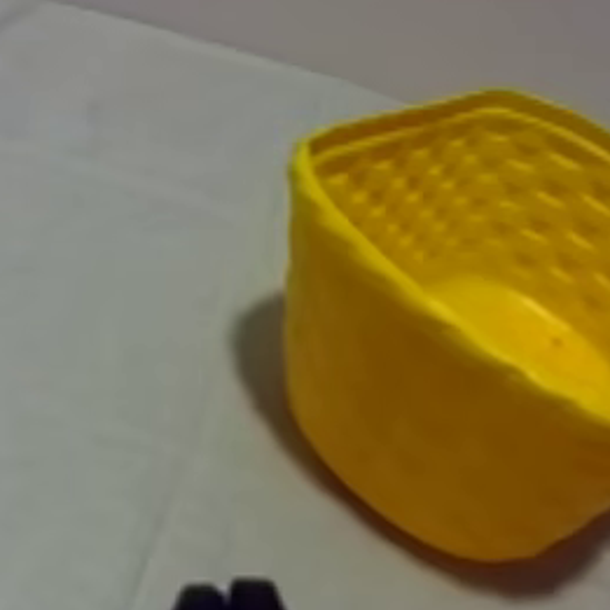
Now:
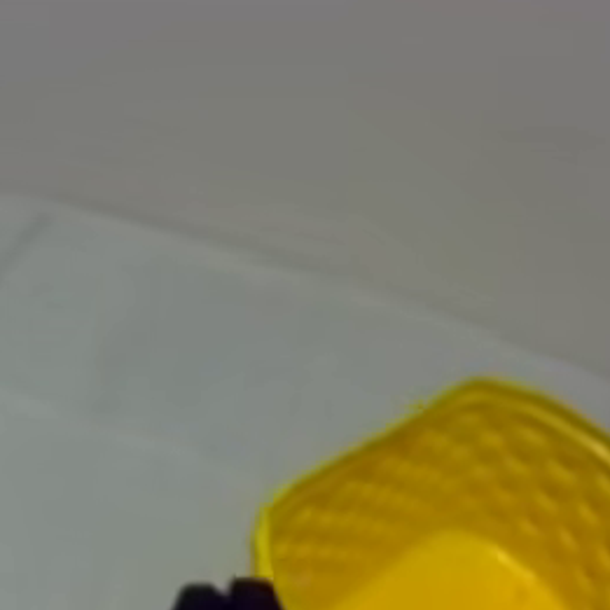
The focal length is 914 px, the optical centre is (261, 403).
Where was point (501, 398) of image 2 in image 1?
[530, 112]
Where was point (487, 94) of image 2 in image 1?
out of view
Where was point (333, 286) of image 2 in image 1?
[326, 81]
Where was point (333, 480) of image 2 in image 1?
[369, 141]
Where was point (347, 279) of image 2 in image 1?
[340, 76]
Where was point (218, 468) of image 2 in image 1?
[220, 206]
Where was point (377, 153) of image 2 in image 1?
out of view
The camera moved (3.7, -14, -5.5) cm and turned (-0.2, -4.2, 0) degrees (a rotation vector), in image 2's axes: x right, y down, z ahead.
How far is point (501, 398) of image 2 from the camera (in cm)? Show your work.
Match in image 1: (530, 112)
Lens distortion: too large to triangulate
Depth ~ 45.7 cm
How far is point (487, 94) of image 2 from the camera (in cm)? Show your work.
Match in image 1: out of view, so can't triangulate
Depth ~ 54.9 cm
